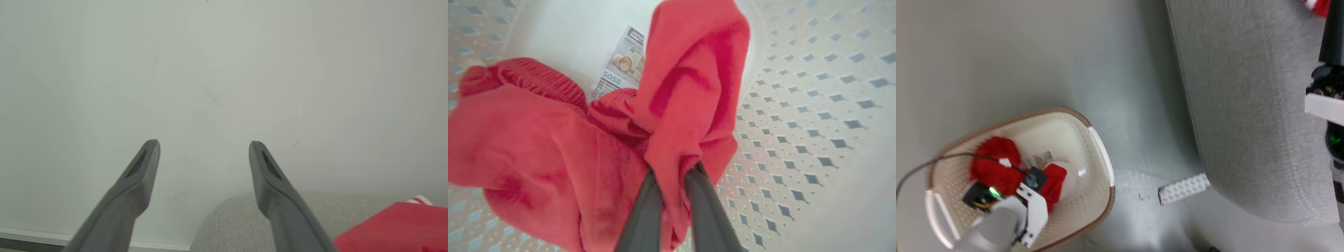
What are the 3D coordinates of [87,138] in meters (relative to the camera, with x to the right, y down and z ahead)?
(-0.270, 0.024, 0.421)

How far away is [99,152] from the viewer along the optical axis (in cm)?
43.3

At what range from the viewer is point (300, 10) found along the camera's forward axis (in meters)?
0.36

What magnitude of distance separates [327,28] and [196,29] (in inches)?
8.18

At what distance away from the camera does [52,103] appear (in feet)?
1.30

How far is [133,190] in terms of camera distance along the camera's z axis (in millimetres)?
76

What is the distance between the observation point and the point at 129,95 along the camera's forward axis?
0.40 m

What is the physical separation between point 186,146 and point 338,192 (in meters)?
0.33

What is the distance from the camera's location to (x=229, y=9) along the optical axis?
35.8 cm

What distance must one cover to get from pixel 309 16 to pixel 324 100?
0.14 m

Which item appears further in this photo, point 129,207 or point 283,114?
point 283,114

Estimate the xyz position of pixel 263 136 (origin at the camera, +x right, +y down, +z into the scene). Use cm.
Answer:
(7.1, 1.9, 43.3)

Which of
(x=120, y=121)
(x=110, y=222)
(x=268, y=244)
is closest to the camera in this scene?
(x=110, y=222)

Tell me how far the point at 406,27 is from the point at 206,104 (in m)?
0.34

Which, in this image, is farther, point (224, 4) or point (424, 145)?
point (424, 145)

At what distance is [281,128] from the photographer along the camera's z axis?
42.8 cm

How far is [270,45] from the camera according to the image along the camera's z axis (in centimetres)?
37.8

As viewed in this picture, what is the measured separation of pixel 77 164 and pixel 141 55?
26.6cm

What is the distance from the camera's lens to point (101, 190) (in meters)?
0.46

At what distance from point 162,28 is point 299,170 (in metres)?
0.36

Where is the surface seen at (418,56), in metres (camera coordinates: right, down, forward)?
(0.321, -0.115, 0.390)

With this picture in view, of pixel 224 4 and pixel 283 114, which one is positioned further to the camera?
pixel 283 114

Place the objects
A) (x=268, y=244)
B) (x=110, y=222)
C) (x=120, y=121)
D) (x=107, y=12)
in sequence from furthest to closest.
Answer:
(x=120, y=121) → (x=107, y=12) → (x=268, y=244) → (x=110, y=222)
